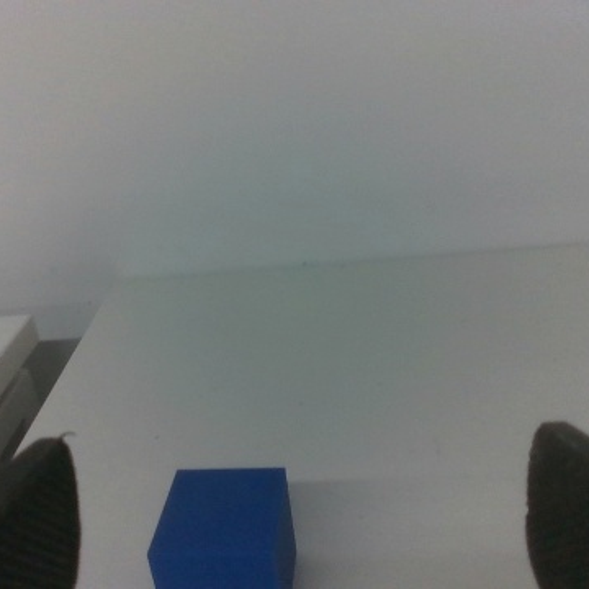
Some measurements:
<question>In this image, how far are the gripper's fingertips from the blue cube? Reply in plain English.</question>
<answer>That's about 0.190 m.</answer>
